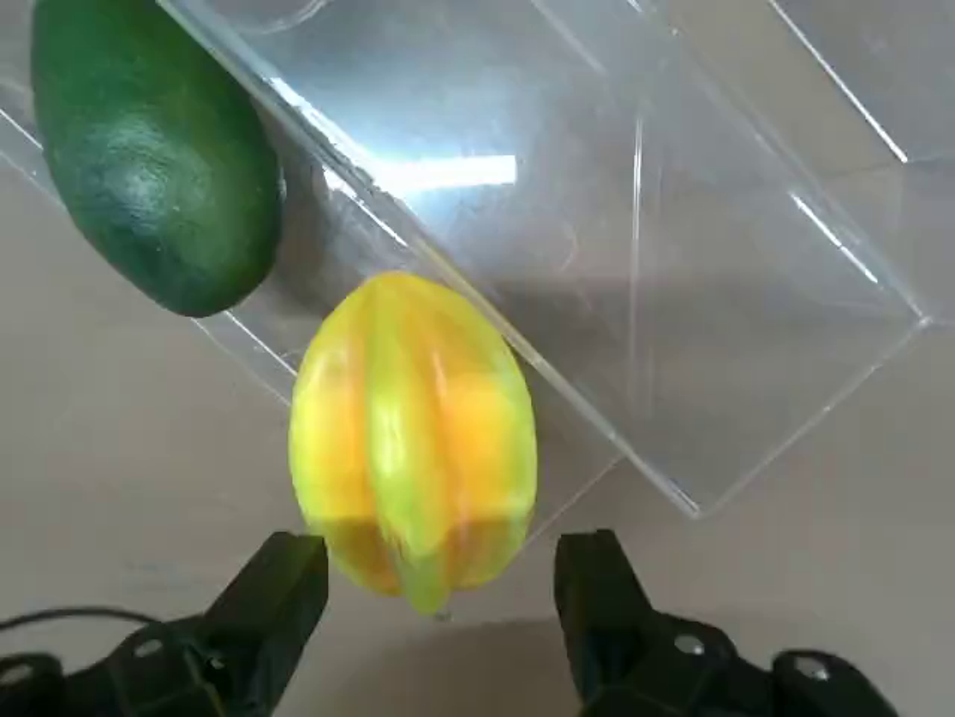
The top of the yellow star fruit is 3.8 inches above the work surface.
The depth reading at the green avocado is 5.6 inches.
